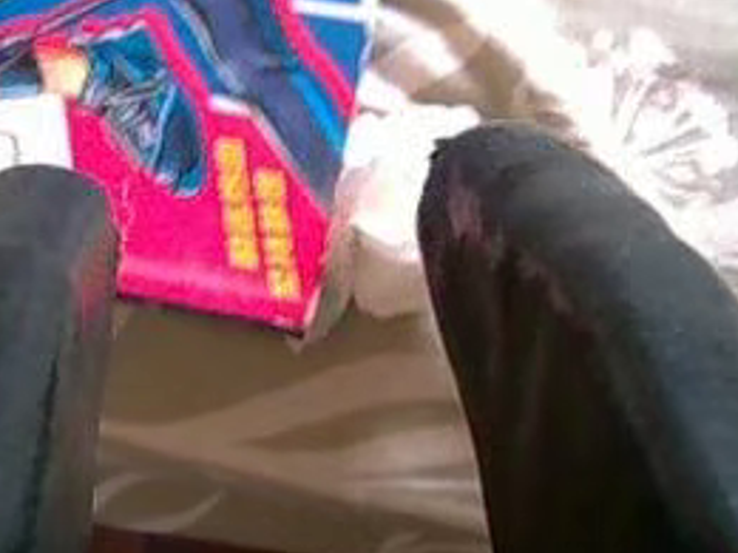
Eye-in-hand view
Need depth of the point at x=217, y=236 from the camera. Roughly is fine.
0.25 metres.
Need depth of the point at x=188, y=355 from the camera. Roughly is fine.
0.27 metres.
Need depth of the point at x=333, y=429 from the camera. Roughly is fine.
0.28 metres.
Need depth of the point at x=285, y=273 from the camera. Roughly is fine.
0.25 metres.
